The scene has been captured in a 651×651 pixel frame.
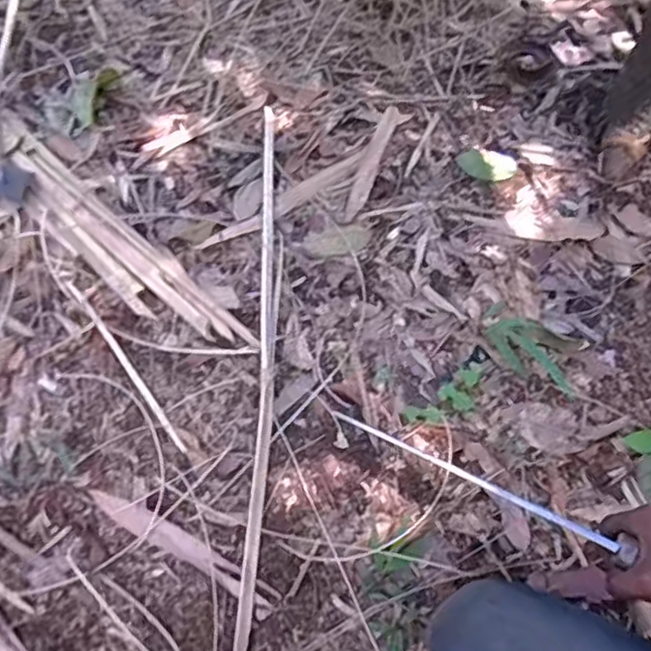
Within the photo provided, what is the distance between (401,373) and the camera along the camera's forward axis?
2.483ft

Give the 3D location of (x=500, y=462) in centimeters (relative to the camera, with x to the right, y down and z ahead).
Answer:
(18.6, 14.5, 70.1)

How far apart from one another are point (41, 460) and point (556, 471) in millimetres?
545

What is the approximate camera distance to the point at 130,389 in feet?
2.42

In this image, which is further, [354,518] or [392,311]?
[392,311]

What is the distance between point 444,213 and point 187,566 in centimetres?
52.4

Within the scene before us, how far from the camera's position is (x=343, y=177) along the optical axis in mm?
894

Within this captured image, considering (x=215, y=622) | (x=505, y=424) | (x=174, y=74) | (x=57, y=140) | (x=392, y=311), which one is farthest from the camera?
(x=174, y=74)

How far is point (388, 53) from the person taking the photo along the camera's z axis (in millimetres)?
1026

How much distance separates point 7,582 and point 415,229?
603 mm

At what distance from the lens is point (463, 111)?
3.200 ft

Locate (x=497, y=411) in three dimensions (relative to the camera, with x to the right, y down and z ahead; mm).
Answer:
(190, 95, 729)

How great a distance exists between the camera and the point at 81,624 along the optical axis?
2.056ft

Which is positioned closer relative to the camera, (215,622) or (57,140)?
(215,622)

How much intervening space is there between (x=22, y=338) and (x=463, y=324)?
515 mm

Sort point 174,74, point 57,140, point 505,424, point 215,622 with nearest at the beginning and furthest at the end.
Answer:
1. point 215,622
2. point 505,424
3. point 57,140
4. point 174,74

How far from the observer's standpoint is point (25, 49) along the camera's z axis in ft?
3.21

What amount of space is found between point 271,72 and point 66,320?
0.50 meters

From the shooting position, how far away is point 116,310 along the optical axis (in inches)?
30.90

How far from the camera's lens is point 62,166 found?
0.87m

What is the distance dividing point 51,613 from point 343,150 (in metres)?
0.66

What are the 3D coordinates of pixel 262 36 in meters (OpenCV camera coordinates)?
(-0.102, -0.468, 1.069)
